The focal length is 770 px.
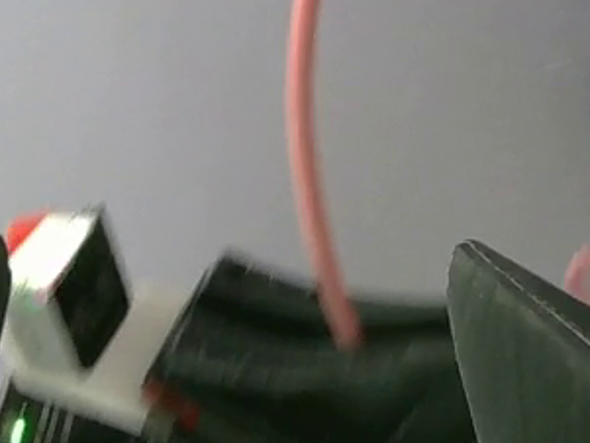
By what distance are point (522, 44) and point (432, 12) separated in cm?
9.0

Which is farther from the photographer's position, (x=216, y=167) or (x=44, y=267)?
(x=216, y=167)

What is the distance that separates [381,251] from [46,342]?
1.722 ft

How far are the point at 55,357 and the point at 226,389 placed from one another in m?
0.062

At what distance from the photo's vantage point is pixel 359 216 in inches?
29.33

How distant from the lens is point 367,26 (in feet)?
2.241

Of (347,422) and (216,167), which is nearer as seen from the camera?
(347,422)

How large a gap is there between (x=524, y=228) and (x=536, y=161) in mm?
68

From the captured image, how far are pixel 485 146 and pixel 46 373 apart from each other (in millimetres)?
546

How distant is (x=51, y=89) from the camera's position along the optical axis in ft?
2.217

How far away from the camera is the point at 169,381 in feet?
0.839

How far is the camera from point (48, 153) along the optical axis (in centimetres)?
69.4

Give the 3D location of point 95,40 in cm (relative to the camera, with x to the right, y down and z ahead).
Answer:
(-17.8, -16.1, 66.4)

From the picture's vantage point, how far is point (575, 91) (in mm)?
724

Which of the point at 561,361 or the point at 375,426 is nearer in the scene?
the point at 561,361

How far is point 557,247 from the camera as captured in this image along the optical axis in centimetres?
77.6

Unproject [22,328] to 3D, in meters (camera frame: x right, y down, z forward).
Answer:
(-0.093, 0.036, 0.261)

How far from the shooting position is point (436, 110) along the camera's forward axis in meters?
0.717

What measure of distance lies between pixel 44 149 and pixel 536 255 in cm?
48.5

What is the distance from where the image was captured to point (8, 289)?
149 millimetres

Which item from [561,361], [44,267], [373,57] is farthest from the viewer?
[373,57]

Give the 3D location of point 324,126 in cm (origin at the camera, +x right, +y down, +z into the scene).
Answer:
(2.6, -8.8, 71.1)

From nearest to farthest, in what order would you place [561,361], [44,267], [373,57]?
[561,361], [44,267], [373,57]
